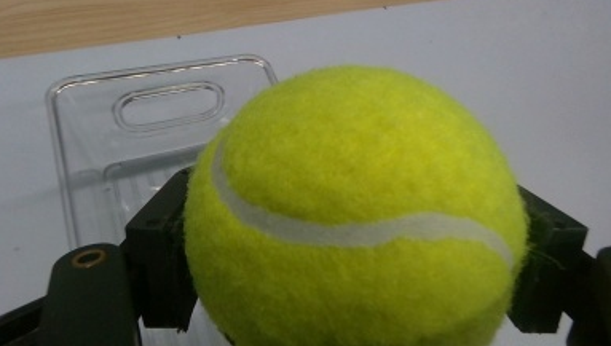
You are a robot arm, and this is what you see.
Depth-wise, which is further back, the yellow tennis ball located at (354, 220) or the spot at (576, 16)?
the spot at (576, 16)
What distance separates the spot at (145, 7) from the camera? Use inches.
11.7 in
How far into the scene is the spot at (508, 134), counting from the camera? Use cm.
30.8 cm
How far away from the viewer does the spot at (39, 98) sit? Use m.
0.226 m
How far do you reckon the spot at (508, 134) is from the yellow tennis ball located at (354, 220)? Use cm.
31.2 cm
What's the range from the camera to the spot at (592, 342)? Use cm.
6.8 cm
